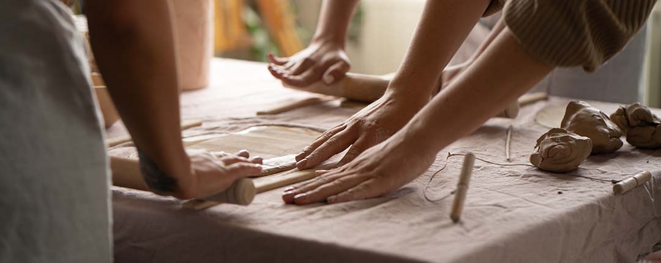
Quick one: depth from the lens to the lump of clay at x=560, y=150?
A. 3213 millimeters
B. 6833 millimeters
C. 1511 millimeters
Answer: C.
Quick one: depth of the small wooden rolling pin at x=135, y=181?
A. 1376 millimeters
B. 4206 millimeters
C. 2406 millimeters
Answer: A.
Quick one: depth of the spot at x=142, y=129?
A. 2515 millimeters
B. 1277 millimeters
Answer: B.
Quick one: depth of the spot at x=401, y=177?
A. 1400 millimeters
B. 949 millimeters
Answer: A.
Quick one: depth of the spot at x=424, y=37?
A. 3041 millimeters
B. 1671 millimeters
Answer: B.
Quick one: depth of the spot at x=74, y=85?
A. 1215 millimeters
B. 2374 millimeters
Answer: A.
